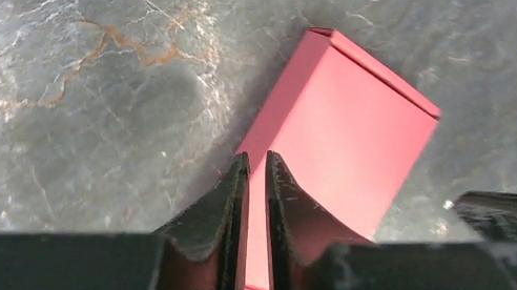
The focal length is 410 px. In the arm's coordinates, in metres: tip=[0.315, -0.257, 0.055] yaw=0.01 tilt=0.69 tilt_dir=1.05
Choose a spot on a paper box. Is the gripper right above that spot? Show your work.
Paper box: at (350, 126)
Where the gripper would land: (215, 122)
Gap right in the image ≈ 0.059 m
Gap up in the image ≈ -0.003 m
Image right, in the arm's axes = (cos(yaw), sin(yaw)) = (cos(0.01), sin(0.01)) = (1.000, 0.010)
Image up, in the arm's axes = (-sin(yaw), cos(yaw)) = (-0.010, 1.000)
Move = gap right · image right + gap up · image up = 0.059 · (1.000, 0.010) + (-0.003) · (-0.010, 1.000) = (0.059, -0.002) m
New position = tip + move = (0.315, -0.257) + (0.059, -0.002) = (0.374, -0.259) m
Distance to move = √(0.059² + (-0.002)²) = 0.059 m
Lined up (within 0.02 m)? 0.059 ≥ 0.02, so no
